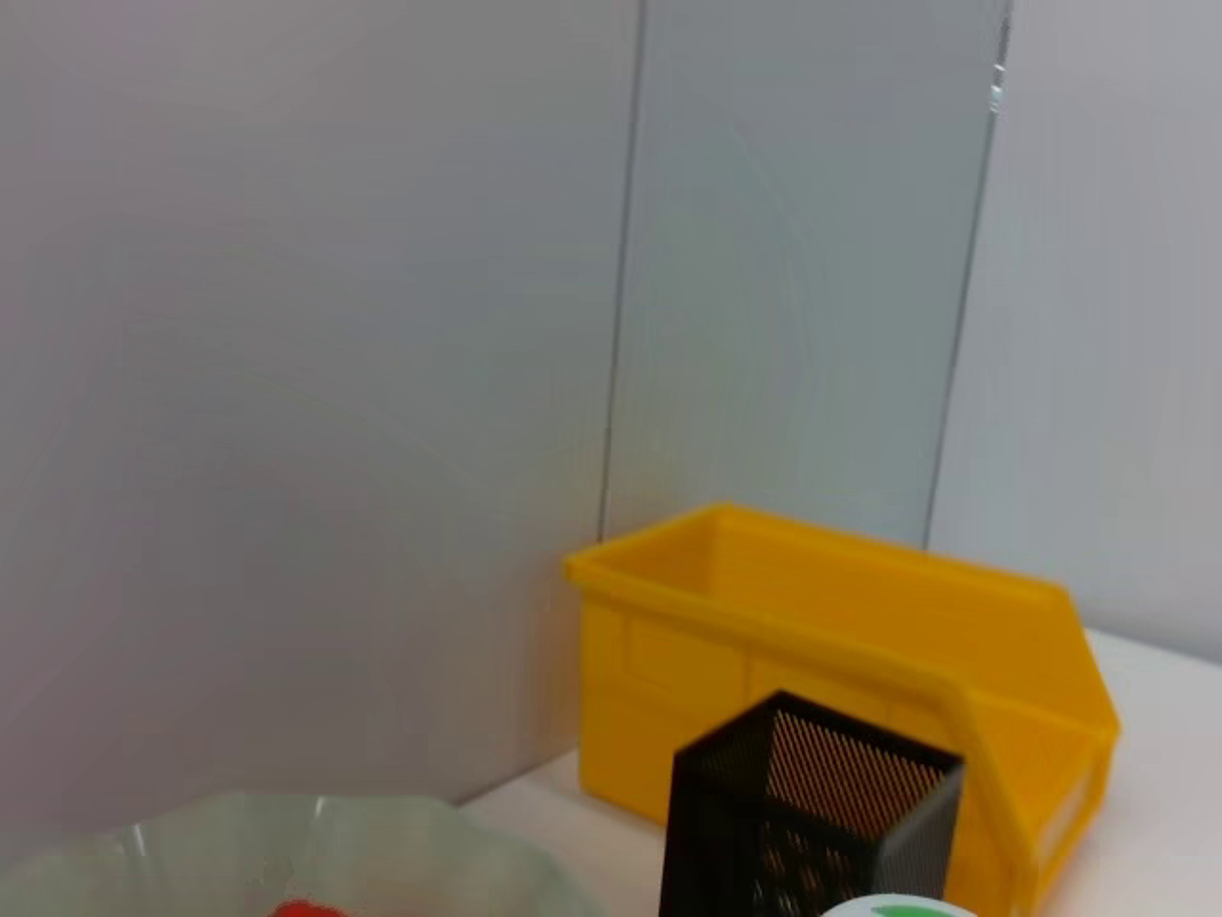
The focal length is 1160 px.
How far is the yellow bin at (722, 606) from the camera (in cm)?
51.4
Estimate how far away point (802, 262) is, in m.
0.689
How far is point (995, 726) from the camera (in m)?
0.553
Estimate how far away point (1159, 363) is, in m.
0.809
